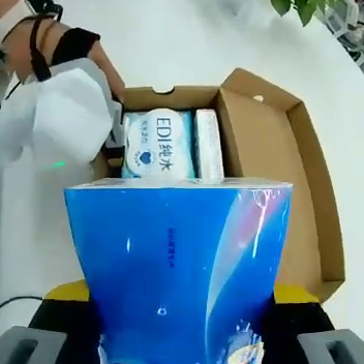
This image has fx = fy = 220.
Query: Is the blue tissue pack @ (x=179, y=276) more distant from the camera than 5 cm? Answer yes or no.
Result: Yes
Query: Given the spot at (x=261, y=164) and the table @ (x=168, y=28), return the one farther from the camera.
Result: table @ (x=168, y=28)
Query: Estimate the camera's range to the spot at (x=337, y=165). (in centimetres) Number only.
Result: 38.5
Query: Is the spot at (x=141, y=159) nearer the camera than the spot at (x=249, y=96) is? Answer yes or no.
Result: Yes
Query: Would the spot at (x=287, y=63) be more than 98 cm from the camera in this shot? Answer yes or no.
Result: No
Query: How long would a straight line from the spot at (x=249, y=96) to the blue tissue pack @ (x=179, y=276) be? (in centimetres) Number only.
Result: 29.5
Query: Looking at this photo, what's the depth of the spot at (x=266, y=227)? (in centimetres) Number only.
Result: 7.6
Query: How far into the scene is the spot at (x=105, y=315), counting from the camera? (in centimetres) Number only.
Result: 7.5
